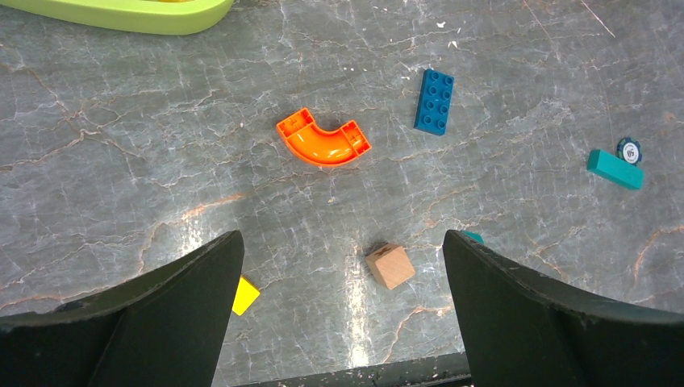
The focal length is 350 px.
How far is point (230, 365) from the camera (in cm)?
30.0
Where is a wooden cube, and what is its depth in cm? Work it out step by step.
Location: (389, 266)
Edges: (380, 247), (401, 283)
Size in the image = sqrt((401 - 380)^2 + (283 - 247)^2) = 42 px
Actual size: about 3.7 cm
Depth = focal length * actual size / size in the image = 350 * 3.7 / 42 = 30.8 cm
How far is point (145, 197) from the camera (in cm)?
29.0
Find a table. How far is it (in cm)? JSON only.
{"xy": [343, 242], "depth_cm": 33.4}
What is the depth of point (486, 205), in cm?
38.0
